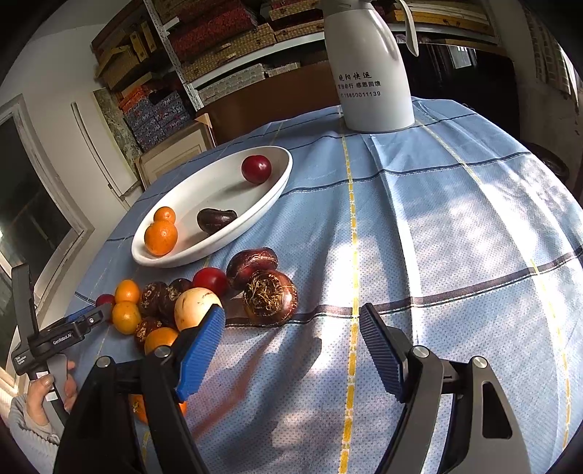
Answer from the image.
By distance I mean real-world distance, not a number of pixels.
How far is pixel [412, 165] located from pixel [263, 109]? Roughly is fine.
Approx. 103 cm.
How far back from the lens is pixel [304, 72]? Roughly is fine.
Approx. 85 cm.
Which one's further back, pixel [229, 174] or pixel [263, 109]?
Pixel [263, 109].
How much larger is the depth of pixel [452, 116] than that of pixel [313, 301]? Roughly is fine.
Approx. 13 cm.
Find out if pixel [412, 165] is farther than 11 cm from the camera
Yes.
